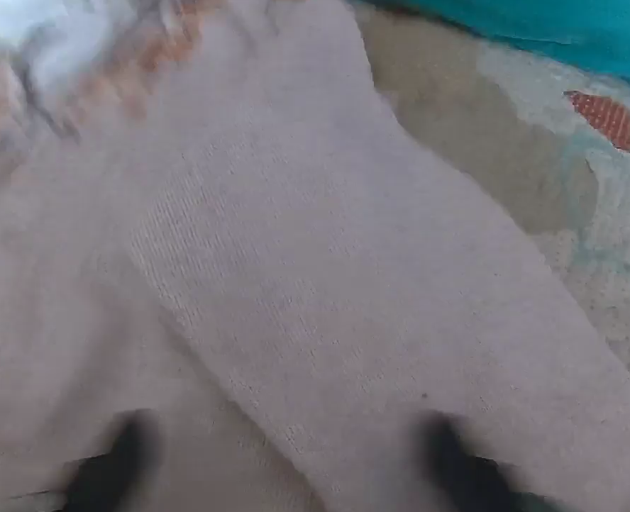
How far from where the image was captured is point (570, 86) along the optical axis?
224mm

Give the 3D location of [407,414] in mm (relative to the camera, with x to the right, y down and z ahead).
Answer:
(28, 46, 121)

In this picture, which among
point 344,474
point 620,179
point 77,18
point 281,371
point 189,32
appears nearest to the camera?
point 344,474

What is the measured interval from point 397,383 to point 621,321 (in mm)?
96

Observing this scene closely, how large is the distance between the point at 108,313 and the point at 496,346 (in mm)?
139

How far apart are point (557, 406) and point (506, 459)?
0.087 ft

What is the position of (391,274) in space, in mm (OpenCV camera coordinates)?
(27, 6, 151)

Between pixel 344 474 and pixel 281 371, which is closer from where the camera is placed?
pixel 344 474

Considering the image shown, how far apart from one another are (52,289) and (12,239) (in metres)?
0.050

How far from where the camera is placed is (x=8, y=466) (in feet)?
0.379

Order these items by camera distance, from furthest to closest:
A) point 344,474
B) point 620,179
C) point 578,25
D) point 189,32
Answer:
point 189,32
point 578,25
point 620,179
point 344,474

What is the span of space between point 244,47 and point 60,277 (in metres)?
0.178

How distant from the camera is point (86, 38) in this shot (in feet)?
1.136

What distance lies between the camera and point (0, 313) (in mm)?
155

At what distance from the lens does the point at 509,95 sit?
0.719ft

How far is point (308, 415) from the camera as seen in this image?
4.83 inches

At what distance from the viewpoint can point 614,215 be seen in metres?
0.168

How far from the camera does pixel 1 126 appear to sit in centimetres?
28.3

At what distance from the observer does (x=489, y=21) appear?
0.806ft

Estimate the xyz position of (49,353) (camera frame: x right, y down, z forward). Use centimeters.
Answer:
(-10.0, 3.5, 14.1)

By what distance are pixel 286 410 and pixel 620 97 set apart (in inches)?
10.75

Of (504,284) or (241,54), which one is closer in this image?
(504,284)

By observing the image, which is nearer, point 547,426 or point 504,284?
point 547,426
